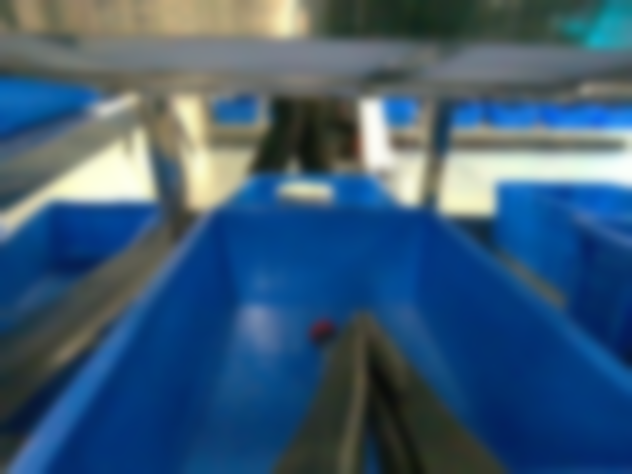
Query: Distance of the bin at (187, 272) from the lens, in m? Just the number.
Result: 0.433
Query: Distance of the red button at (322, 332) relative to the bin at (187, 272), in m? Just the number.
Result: 0.199
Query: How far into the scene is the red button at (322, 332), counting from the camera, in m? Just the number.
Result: 0.535
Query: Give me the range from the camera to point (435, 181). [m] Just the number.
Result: 0.985
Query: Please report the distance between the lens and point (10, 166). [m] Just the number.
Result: 0.504
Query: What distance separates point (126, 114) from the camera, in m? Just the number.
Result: 0.811
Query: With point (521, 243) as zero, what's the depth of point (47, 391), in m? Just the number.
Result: -0.381
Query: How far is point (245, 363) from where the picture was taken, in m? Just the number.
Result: 0.525
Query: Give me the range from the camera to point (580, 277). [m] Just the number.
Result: 0.616
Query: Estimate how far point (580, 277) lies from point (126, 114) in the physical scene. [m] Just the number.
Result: 0.887
